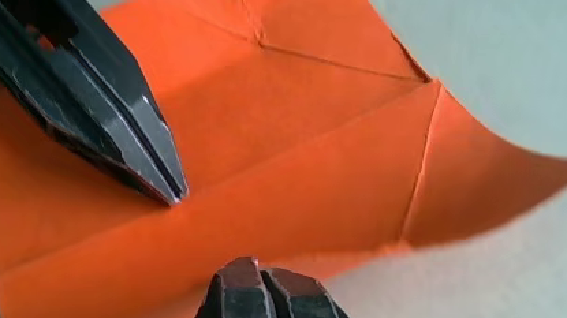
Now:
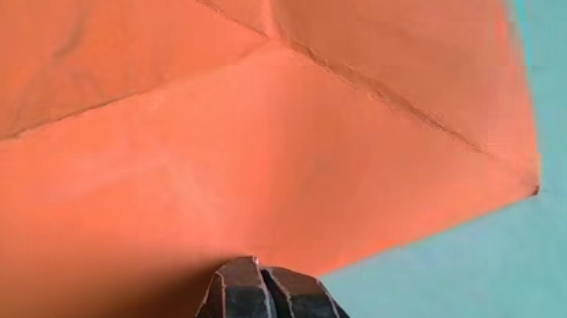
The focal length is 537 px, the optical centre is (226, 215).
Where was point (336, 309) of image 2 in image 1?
on the gripper
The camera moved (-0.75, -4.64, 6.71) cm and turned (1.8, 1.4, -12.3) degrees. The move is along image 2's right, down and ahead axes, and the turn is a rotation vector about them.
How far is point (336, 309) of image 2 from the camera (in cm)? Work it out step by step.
Same point in image 1: it moves with the camera, so can't triangulate
Depth by eye ≈ 7.6 cm
